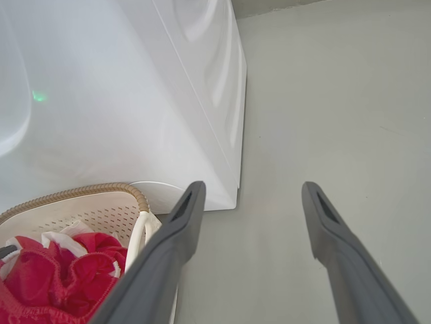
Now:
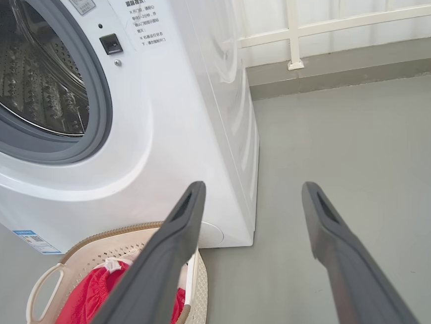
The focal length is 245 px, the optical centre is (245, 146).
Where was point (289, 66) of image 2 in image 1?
out of view
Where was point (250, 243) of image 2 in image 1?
[231, 205]
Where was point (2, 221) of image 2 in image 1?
out of view
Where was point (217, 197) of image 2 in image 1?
[172, 150]
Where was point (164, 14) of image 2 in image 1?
out of view
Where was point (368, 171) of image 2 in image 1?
[389, 103]
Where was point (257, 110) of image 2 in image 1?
[243, 31]
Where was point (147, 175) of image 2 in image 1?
[48, 120]
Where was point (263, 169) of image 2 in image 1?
[251, 107]
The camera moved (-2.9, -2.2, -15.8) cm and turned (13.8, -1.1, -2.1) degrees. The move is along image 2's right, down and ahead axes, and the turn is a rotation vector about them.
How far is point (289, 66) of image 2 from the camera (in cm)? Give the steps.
Same point in image 1: out of view, so can't triangulate
Depth by eye ≈ 103.1 cm
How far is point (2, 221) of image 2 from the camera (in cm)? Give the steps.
Same point in image 1: out of view, so can't triangulate
Depth by eye ≈ 51.1 cm
